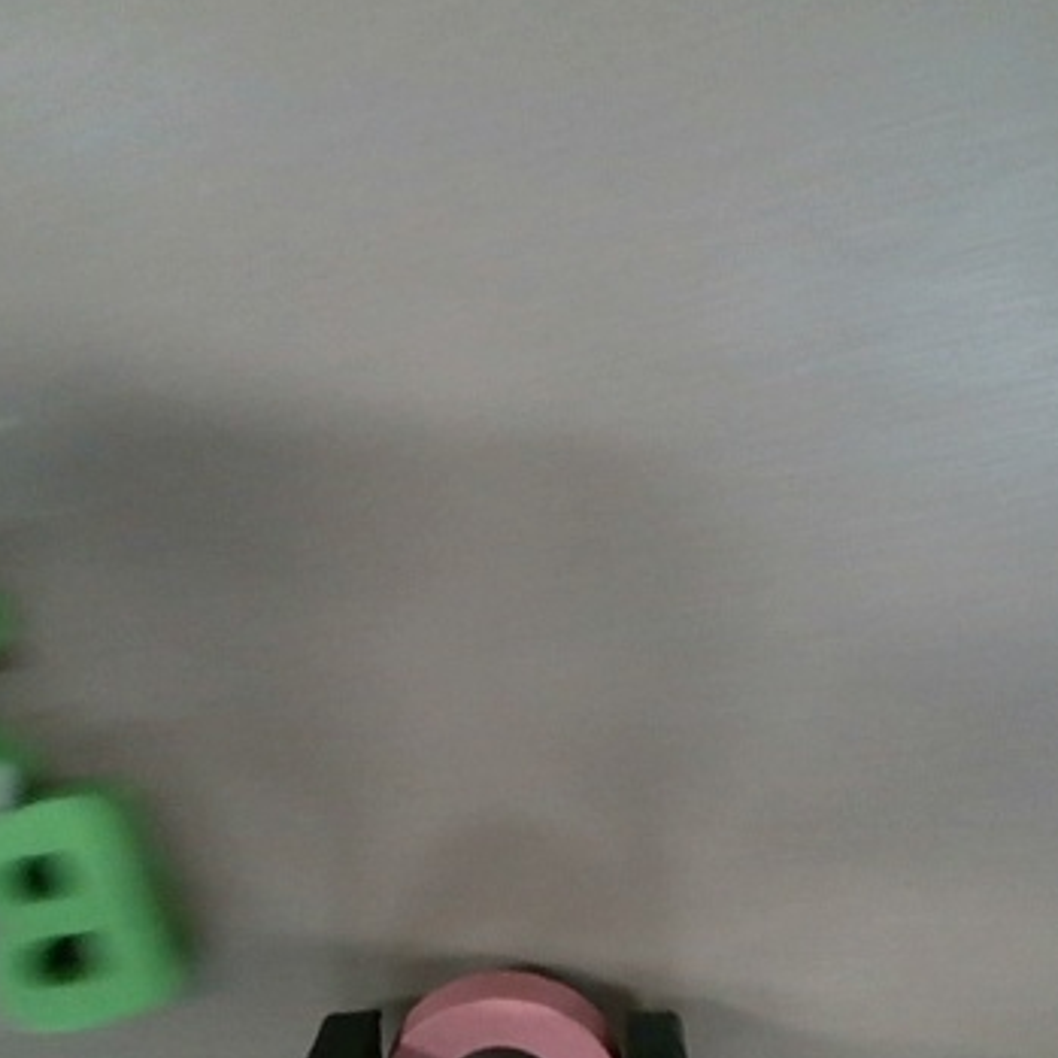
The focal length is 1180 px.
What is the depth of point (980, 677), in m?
0.157
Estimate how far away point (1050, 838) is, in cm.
16.1
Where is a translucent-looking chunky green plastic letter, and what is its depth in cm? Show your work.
Position in the image: (80, 947)
Opposite edges: (27, 805), (100, 1023)
Size in the image = sqrt((100 - 27)**2 + (1023 - 805)**2) = 230 px
Physical size ~ 3.2 cm
Depth = focal length * physical size / size in the image = 1180 * 3.2 / 230 = 16.4 cm
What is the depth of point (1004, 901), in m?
0.163
